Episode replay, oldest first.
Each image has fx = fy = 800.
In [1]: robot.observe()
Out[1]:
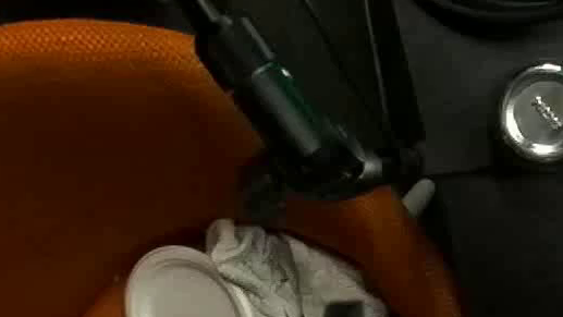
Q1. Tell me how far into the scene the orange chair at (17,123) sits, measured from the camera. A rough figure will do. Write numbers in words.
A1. sixty-four centimetres

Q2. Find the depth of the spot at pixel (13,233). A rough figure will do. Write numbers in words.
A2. seventy-four centimetres

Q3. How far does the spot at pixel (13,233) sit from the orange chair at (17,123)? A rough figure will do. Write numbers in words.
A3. fourteen centimetres

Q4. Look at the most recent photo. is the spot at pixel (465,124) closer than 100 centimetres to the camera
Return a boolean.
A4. true

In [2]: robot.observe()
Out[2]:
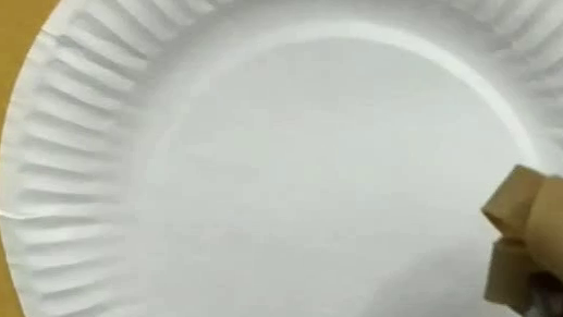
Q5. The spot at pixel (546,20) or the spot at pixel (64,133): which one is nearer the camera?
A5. the spot at pixel (546,20)

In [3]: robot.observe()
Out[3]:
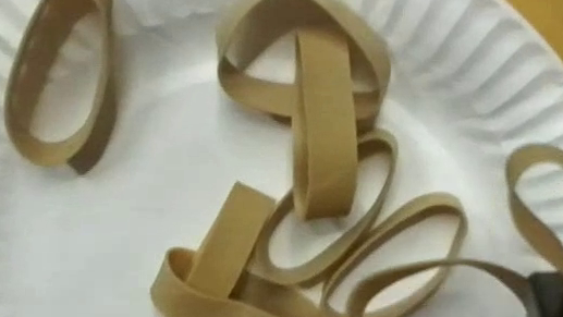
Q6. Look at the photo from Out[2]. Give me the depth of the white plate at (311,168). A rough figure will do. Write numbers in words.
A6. twenty-seven centimetres

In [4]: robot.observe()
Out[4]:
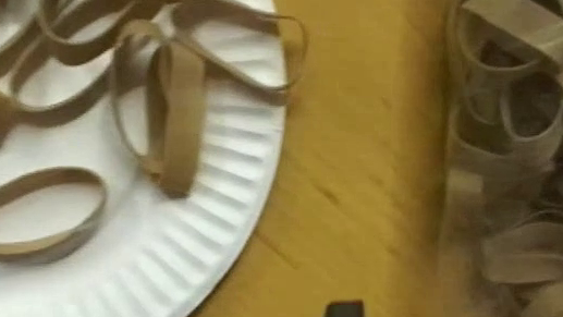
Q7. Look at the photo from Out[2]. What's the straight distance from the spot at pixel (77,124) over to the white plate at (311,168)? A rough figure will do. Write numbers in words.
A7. eight centimetres

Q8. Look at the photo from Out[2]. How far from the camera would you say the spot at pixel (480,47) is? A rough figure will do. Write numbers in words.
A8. twenty-five centimetres

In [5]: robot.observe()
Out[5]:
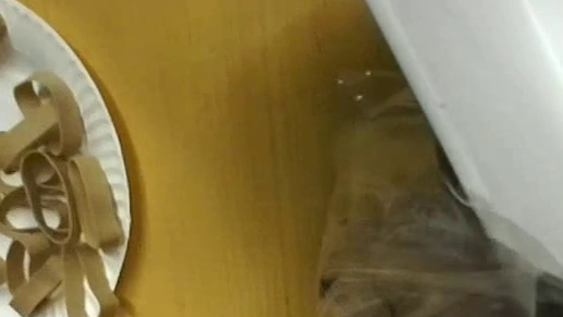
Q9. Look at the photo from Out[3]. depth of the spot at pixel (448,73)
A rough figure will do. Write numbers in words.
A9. twenty-two centimetres

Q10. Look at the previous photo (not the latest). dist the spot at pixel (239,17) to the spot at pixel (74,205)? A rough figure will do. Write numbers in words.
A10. nine centimetres

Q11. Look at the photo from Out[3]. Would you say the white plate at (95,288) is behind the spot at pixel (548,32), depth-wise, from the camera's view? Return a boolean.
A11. true

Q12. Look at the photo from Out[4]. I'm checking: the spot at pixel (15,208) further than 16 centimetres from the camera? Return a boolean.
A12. true

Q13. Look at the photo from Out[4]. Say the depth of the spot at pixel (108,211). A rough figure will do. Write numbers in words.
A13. thirty-one centimetres

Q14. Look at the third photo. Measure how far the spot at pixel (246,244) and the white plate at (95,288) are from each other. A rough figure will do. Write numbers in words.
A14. five centimetres

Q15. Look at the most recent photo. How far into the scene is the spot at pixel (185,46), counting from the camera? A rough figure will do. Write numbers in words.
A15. forty-five centimetres

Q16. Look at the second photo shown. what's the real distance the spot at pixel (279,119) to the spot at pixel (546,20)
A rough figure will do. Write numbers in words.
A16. nine centimetres

